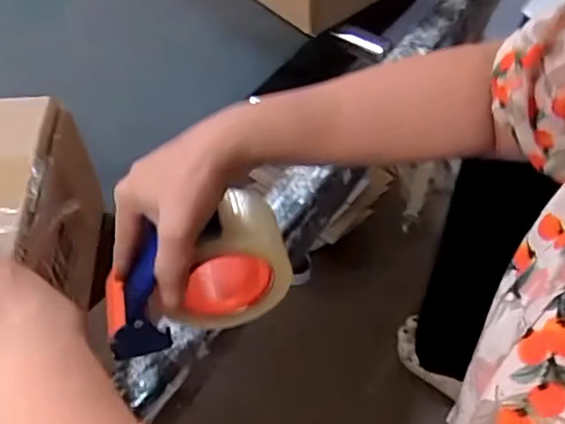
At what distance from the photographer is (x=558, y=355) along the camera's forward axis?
0.720 ft

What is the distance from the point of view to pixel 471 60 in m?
0.370

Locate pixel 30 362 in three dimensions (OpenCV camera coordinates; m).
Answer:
(-0.130, 0.078, 0.304)

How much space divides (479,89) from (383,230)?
4.034 feet

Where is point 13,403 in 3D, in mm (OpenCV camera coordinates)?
(-132, 94, 290)

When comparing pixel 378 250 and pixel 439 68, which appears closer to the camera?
pixel 439 68

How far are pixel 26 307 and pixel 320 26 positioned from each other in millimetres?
616

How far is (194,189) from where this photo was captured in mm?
374

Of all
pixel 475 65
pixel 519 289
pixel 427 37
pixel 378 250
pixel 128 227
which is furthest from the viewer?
pixel 378 250

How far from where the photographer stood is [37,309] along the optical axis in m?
0.340

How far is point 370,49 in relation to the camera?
0.805m

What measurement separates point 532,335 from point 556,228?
93mm

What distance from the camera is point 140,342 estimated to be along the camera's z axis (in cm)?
44.1

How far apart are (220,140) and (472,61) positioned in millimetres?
173

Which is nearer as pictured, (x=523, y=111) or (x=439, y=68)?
(x=523, y=111)

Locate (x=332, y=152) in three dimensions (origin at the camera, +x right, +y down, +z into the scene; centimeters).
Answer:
(3.4, -4.1, 39.2)

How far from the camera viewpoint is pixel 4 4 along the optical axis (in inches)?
44.07

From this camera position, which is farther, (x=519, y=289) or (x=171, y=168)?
(x=171, y=168)

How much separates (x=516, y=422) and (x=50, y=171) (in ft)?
1.259

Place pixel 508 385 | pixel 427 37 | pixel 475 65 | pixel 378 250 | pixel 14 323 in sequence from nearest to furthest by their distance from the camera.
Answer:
pixel 508 385 → pixel 14 323 → pixel 475 65 → pixel 427 37 → pixel 378 250

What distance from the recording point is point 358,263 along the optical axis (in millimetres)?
1544

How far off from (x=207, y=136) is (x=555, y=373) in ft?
0.822

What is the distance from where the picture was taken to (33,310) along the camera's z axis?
0.338 meters
